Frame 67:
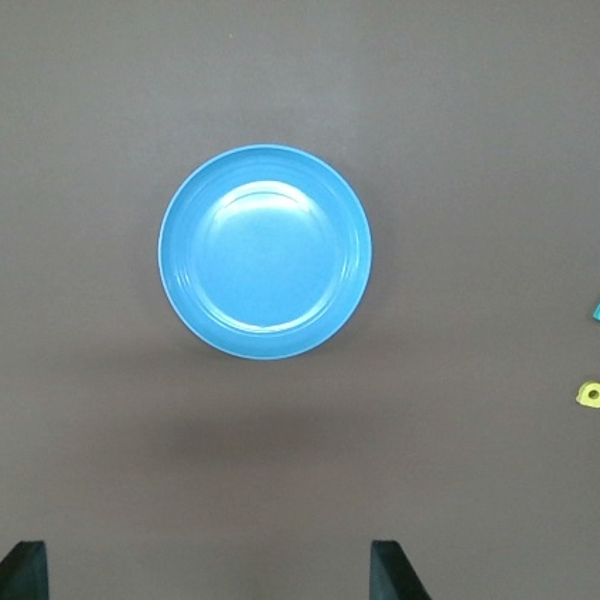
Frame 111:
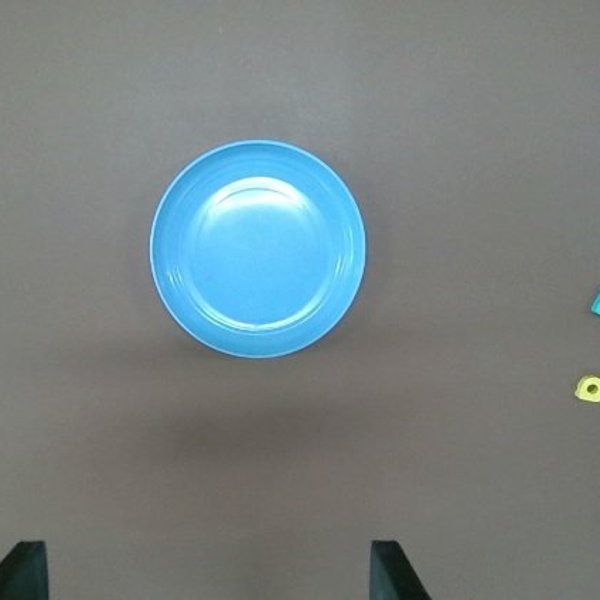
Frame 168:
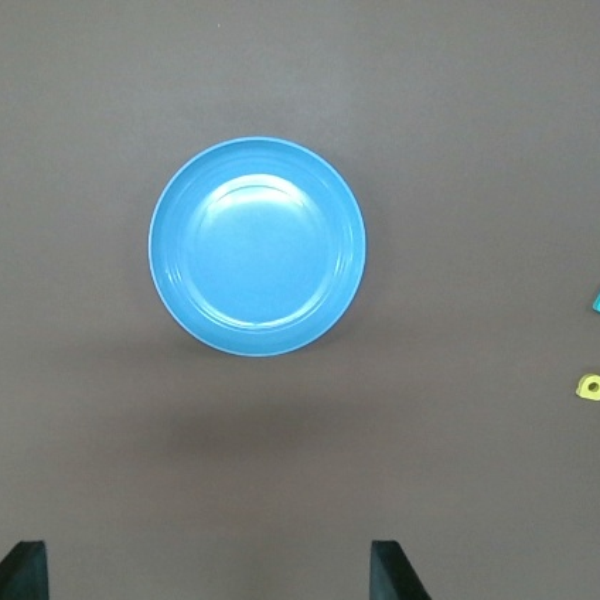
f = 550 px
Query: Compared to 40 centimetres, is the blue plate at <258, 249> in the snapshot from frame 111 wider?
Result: Nope.
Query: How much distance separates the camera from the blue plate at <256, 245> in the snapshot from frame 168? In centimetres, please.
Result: 51.6 centimetres.
